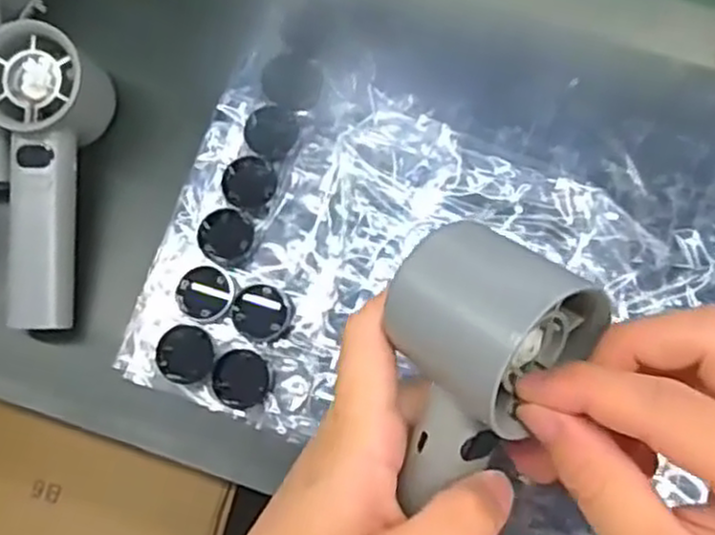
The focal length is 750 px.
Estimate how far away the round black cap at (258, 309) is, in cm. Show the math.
Edges: (231, 313), (292, 313)
Actual size: about 3.2 cm
Apparent size = 292 - 231 = 61 px
Depth = focal length * actual size / apparent size = 750 * 3.2 / 61 = 39.3 cm
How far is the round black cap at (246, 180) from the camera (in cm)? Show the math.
Edges: (249, 155), (249, 212)
Actual size: about 3.0 cm
Apparent size = 212 - 155 = 57 px
Depth = focal length * actual size / apparent size = 750 * 3.0 / 57 = 39.5 cm
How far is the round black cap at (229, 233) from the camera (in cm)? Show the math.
Edges: (227, 208), (227, 266)
Actual size: about 3.1 cm
Apparent size = 266 - 208 = 58 px
Depth = focal length * actual size / apparent size = 750 * 3.1 / 58 = 40.1 cm
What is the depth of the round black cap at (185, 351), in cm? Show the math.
Edges: (185, 324), (185, 385)
Actual size: about 3.1 cm
Apparent size = 385 - 324 = 61 px
Depth = focal length * actual size / apparent size = 750 * 3.1 / 61 = 38.1 cm
